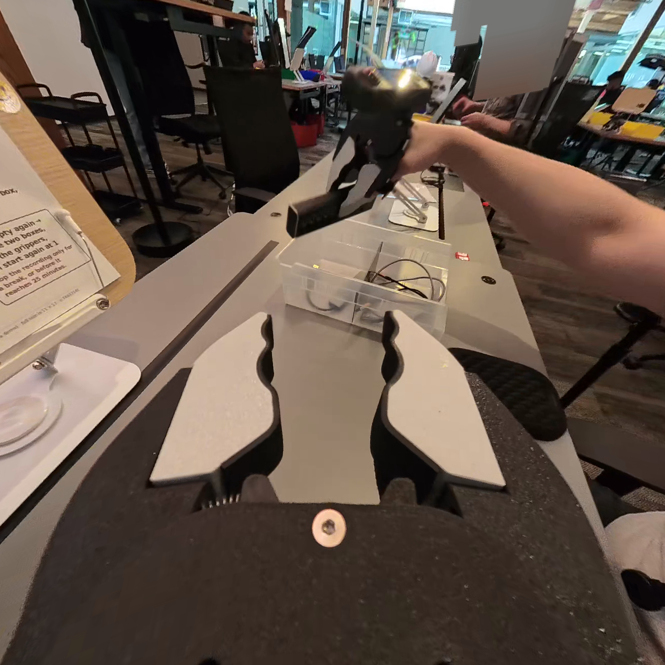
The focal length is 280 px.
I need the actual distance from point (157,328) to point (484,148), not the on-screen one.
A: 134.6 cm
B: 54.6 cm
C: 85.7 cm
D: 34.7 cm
B
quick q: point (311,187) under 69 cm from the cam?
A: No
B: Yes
A
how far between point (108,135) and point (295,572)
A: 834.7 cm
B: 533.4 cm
B
